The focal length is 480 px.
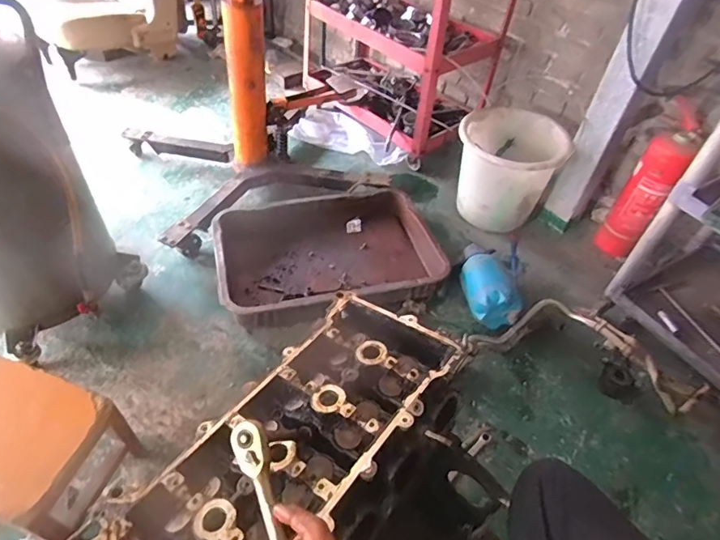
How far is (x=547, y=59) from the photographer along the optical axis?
5.185ft

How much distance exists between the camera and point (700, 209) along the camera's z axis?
1.04 metres

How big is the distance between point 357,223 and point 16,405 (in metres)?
1.00

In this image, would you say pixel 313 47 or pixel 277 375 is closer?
pixel 277 375

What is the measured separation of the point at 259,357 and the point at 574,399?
0.79 metres

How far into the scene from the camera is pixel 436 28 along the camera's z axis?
1.35 meters

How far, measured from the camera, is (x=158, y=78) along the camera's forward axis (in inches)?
88.69

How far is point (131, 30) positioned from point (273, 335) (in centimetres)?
170.7

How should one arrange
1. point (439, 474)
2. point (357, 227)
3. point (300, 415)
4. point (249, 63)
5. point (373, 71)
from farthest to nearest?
point (373, 71)
point (357, 227)
point (249, 63)
point (439, 474)
point (300, 415)

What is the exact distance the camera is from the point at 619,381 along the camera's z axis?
1182 millimetres

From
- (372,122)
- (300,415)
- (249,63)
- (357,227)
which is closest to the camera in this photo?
(300,415)

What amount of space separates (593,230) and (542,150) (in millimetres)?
305

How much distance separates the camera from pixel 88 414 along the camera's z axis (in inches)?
33.04

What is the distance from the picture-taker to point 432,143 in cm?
170.8

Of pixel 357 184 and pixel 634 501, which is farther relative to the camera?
pixel 357 184

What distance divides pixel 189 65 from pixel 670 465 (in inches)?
93.92

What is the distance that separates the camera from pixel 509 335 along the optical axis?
1.27m

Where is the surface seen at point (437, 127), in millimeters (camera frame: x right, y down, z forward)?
(281, -517, 1719)

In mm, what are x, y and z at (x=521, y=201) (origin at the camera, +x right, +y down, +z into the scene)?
(485, -205, 1441)

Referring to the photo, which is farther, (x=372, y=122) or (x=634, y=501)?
(x=372, y=122)

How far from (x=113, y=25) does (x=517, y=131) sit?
5.899ft

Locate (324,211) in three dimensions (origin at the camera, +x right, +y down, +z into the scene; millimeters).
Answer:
(-115, -186, 1513)

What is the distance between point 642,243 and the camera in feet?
3.91
